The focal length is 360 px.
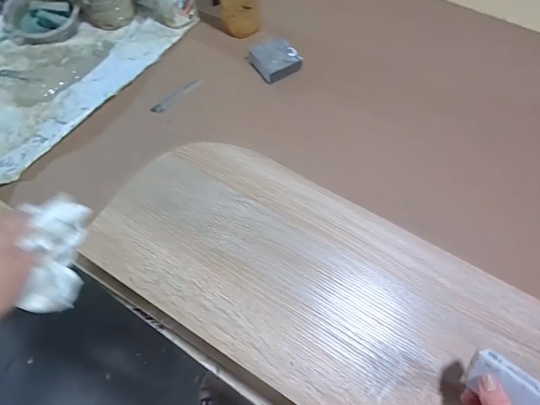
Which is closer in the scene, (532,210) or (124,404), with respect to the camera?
(532,210)

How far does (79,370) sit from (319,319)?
118.8 centimetres

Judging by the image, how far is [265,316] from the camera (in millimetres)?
412

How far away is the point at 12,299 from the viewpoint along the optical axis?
0.382 m

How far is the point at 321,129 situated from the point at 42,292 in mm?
466

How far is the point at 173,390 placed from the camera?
1187 millimetres

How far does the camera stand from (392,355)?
391mm

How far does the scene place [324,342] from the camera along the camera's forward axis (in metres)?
0.398

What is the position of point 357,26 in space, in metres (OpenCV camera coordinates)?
(0.146, -0.293, 0.604)

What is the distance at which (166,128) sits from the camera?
0.574 metres

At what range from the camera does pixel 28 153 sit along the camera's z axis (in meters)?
0.546

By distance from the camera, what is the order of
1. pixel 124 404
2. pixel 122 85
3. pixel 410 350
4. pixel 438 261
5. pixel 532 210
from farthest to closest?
1. pixel 124 404
2. pixel 122 85
3. pixel 532 210
4. pixel 438 261
5. pixel 410 350

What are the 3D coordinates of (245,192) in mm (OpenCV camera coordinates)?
(-32, -13, 478)

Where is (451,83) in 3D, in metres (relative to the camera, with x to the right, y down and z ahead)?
(0.284, -0.186, 0.568)

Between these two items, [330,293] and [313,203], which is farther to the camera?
[313,203]

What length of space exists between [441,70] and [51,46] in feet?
2.232

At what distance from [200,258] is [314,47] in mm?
402

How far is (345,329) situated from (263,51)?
18.04 inches

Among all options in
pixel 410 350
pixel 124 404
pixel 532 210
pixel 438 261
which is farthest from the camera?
pixel 124 404

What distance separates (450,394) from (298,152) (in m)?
0.405

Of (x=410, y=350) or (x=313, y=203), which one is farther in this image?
(x=313, y=203)

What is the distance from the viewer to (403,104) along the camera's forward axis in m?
0.598

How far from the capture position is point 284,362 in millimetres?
387
